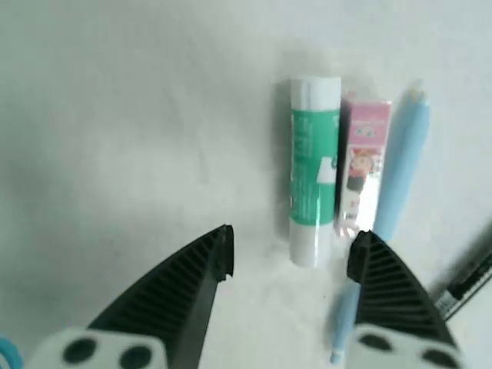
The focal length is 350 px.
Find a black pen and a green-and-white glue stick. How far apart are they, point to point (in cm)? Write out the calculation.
Black pen: at (469, 285), depth ≈ 17.9 cm
Green-and-white glue stick: at (311, 181), depth ≈ 15.2 cm
Offset across the image ≈ 10.1 cm
Depth offset = 17.9 − 15.2 = 2.7 cm
Straight-line distance = √(offset across the image² + depth offset²) = √(10.1² + 2.7²) = 10.5 cm
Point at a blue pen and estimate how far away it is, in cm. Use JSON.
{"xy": [392, 193], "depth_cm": 16.6}
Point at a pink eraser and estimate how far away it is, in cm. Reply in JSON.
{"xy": [360, 164], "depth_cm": 15.5}
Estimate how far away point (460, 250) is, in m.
0.18
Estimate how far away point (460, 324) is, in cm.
19.5
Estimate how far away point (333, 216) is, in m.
0.17
